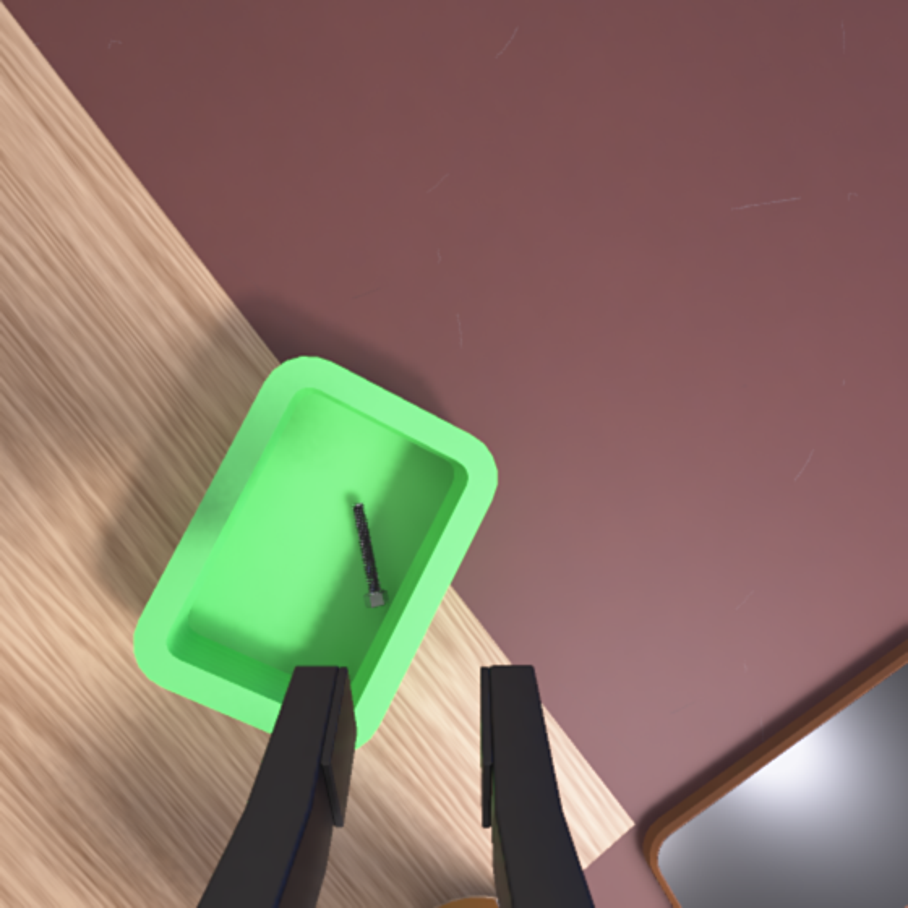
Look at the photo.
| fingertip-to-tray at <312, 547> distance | 8.3 centimeters. |
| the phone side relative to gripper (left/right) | Right. |
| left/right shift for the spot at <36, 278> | Left 11.2 centimeters. |
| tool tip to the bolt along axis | 6.8 centimeters. |
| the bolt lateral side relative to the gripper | Left. |
